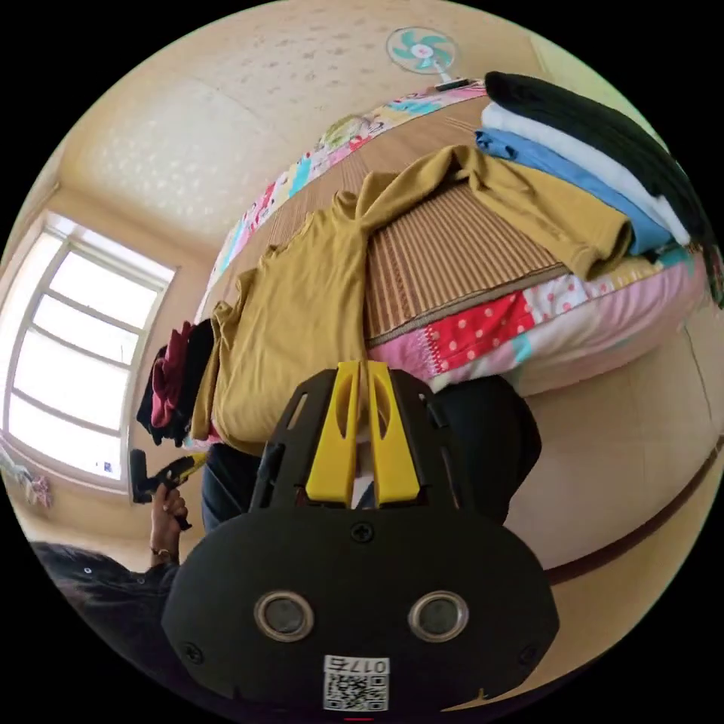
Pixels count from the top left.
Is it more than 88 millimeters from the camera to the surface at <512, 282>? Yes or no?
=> Yes.
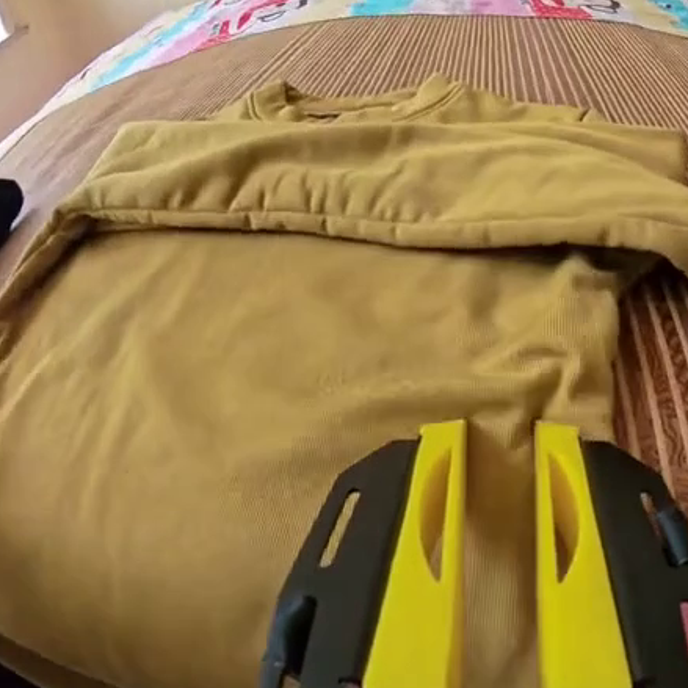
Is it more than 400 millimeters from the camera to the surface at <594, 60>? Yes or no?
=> Yes.
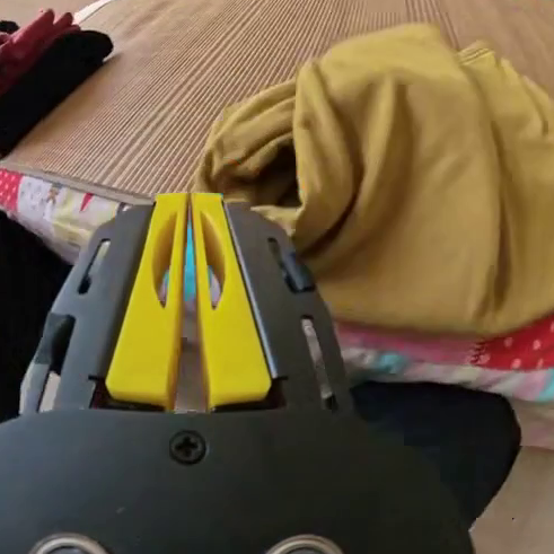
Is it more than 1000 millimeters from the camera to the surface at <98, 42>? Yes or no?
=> No.
